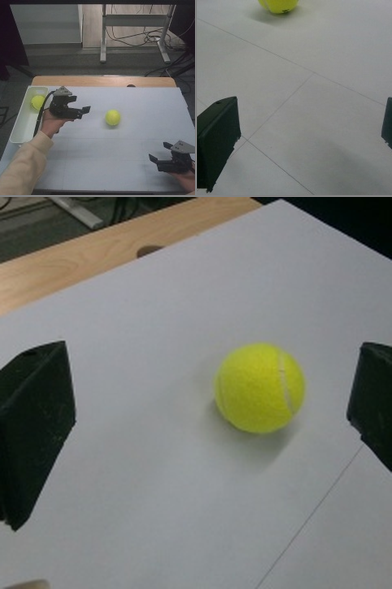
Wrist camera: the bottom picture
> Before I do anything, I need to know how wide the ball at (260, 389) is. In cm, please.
roughly 6.3cm
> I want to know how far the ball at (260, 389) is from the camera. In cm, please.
roughly 23.7cm
